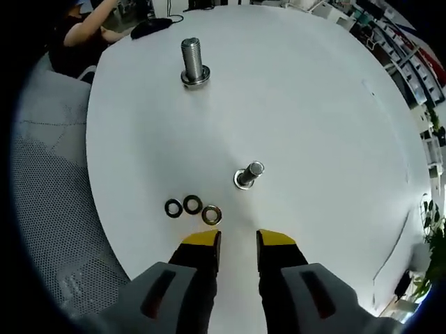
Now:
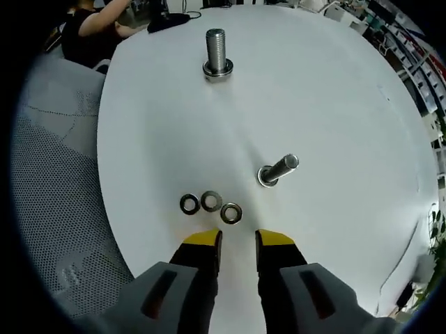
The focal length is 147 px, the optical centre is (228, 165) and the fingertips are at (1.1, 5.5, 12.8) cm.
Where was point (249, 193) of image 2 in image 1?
[227, 196]
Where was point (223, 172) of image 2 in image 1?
[202, 177]
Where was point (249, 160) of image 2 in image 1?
[227, 164]
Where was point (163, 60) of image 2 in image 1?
[144, 68]
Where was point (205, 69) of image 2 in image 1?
[183, 78]
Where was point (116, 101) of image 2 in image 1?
[102, 109]
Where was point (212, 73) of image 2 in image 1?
[190, 81]
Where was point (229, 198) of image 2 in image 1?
[209, 201]
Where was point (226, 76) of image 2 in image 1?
[204, 83]
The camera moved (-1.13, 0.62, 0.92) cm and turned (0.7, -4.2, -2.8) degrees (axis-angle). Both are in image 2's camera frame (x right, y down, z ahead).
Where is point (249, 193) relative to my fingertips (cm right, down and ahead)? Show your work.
In image 1: (227, 196)
Lens distortion: small
With the camera's turn undone = (227, 196) rotated by (-0.7, 4.2, 2.8) degrees = (236, 198)
Parallax in x = 236 - 249 = -13 px
Pixels from centre = 236 - 228 = 8 px
Depth = (focal length × move right - pixels from centre × move ahead) / parallax = (147 × (-1.13) - 8 × 0.92) / (-13) = (-166.11 - 7.36) / (-13) = -173.47 / (-13) = 13.3 cm
Right of the camera = (x - centre x) × depth / focal length = (249 - 228) × 13.3 / 147 = 1.9 cm
Down from the camera = (y - centre y) × depth / focal length = (193 - 165) × 13.3 / 147 = 2.5 cm
From the fingertips = (right, down, depth) - fingertips = (1.9, 2.5, 13.3) - (1.1, 5.5, 12.8) = (0.8, -3.0, 0.5) cm
If I closed now, would that point be between the fingertips? no
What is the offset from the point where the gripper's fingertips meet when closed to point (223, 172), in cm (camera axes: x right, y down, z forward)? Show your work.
In image 1: (202, 177)
Lens distortion: small
With the camera's turn undone = (202, 177) rotated by (-0.7, 4.2, 2.8) degrees = (212, 178)
Parallax in x = 212 - 223 = -11 px
Pixels from centre = 212 - 228 = -16 px
Depth = (focal length × move right - pixels from centre × move ahead) / parallax = (147 × (-1.13) - (-16) × 0.92) / (-11) = (-166.11 - (-14.72)) / (-11) = -151.39 / (-11) = 13.8 cm
Right of the camera = (x - centre x) × depth / focal length = (223 - 228) × 13.8 / 147 = -0.5 cm
Down from the camera = (y - centre y) × depth / focal length = (172 - 165) × 13.8 / 147 = 0.7 cm
From the fingertips = (right, down, depth) - fingertips = (-0.5, 0.7, 13.8) - (1.1, 5.5, 12.8) = (-1.6, -4.8, 1.0) cm
If I closed now, would that point be between the fingertips? no
